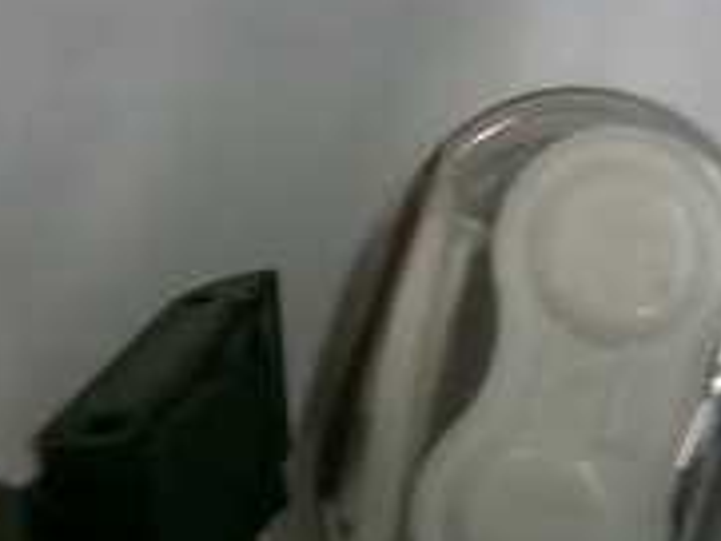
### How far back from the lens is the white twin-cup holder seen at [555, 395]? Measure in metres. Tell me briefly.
Depth: 0.088 m.

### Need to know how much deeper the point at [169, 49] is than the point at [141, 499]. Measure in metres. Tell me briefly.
Just about 0.053 m.

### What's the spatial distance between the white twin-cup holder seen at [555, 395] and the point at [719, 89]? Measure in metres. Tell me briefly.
Just about 0.047 m.

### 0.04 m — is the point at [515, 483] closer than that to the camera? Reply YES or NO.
NO

